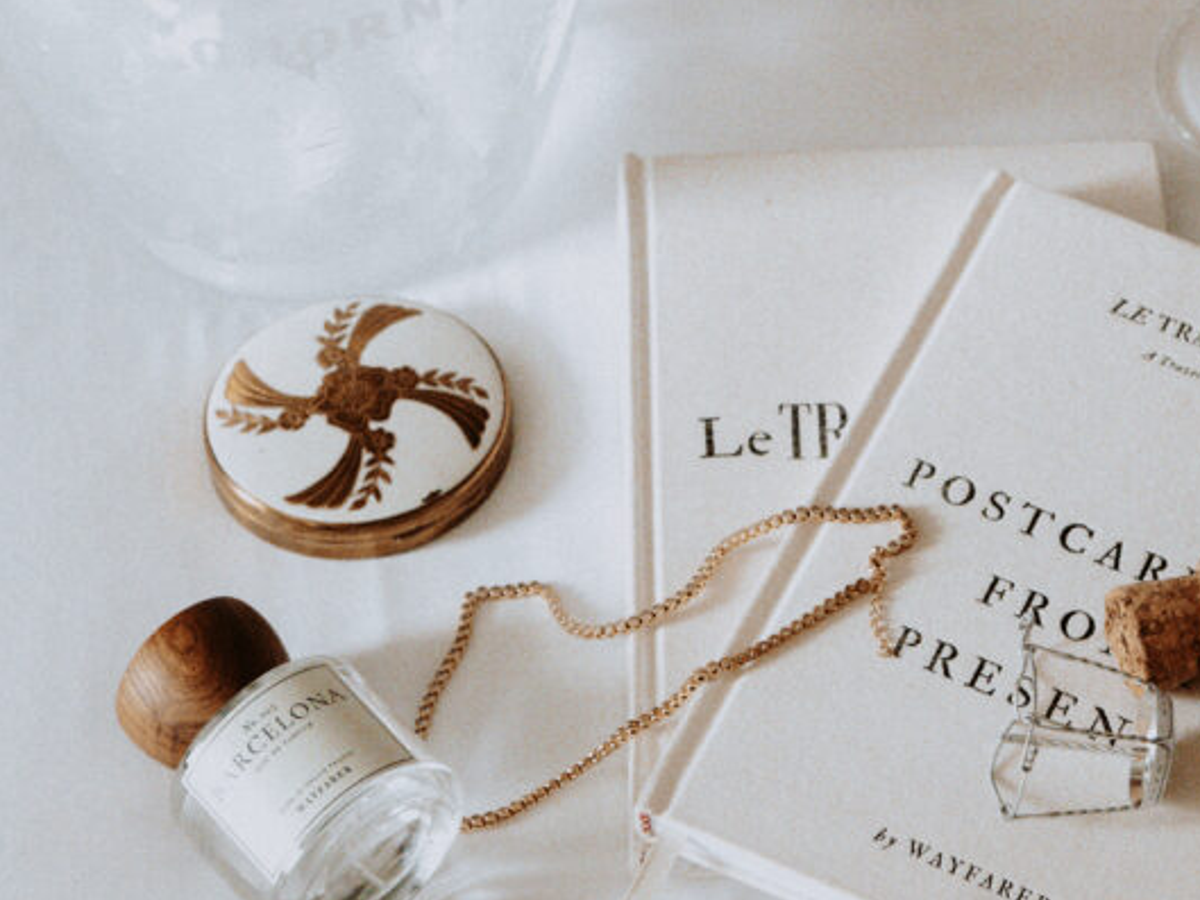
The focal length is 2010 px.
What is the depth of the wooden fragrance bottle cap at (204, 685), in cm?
64.1
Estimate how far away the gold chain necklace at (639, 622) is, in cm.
67.3
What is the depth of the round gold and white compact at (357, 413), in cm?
70.8
